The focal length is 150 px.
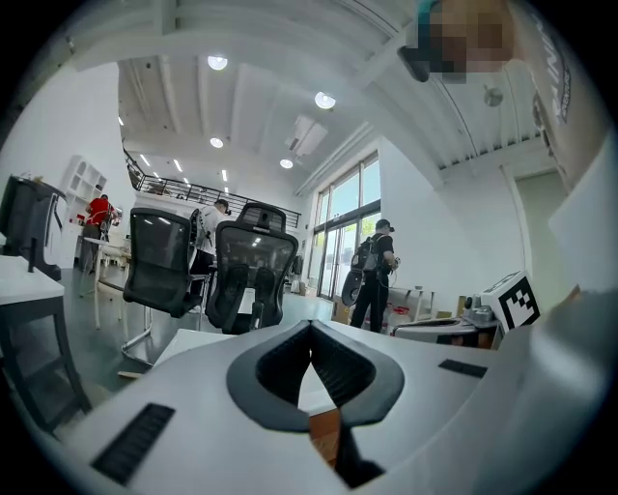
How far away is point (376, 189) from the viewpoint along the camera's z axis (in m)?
3.436

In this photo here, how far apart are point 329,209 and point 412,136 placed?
3.967 metres

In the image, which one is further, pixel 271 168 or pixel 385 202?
pixel 271 168

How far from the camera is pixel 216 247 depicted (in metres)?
0.780

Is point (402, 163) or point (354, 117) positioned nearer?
point (402, 163)

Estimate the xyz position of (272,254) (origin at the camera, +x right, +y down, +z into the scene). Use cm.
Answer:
(-23.1, 3.1, 91.7)

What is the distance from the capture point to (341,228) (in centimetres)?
455.4

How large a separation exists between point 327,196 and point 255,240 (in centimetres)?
522.3

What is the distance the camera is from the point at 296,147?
14.550 ft

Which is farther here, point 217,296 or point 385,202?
point 385,202

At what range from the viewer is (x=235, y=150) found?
185.16 inches

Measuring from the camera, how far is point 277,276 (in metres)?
0.958

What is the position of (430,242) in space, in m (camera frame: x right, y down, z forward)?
(1.858, -0.120, 1.860)

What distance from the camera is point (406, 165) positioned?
2354mm

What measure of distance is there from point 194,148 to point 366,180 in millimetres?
6304

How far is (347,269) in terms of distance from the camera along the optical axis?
4001 mm

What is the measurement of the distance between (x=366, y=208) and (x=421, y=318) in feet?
9.524

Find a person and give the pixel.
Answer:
[372,271]
